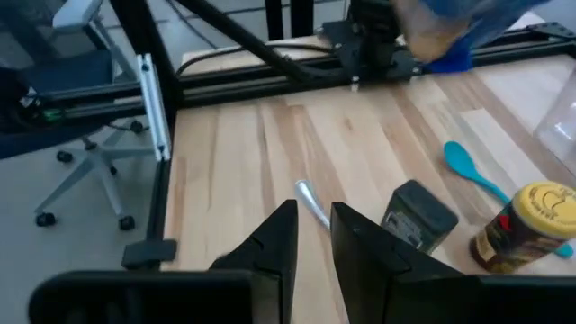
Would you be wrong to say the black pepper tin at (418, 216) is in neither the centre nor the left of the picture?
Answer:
no
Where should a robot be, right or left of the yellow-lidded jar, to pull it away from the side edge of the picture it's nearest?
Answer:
left
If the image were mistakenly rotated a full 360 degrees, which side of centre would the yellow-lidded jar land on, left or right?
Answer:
right
